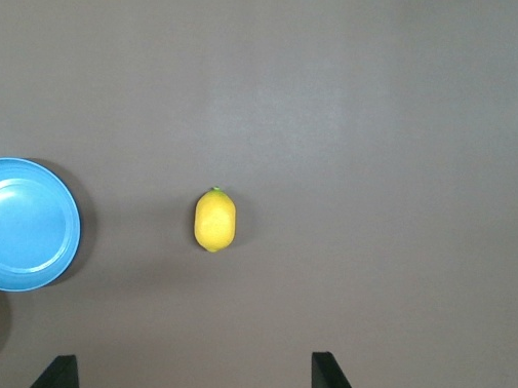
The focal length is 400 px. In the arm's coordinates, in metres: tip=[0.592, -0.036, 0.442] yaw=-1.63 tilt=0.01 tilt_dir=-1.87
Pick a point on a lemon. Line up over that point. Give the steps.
Lemon: at (215, 207)
Spot straight below the gripper: (209, 224)
Error right in the image ≈ 0.010 m
Error up in the image ≈ 0.023 m
Image right, in the arm's axes = (cos(yaw), sin(yaw)) = (cos(-1.63), sin(-1.63)) = (-0.059, -0.998)
Image up, in the arm's axes = (-sin(yaw), cos(yaw)) = (0.998, -0.059)
Move = error right × image right + error up × image up = 0.010 × (-0.059, -0.998) + 0.023 × (0.998, -0.059) = (0.022, -0.011) m
Target = tip + move = (0.592, -0.036) + (0.022, -0.011) = (0.614, -0.047) m
Distance to move = √(0.022² + (-0.011)²) = 0.025 m
Lined up before moving (within 0.02 m)? 0.025 ≥ 0.02, so no
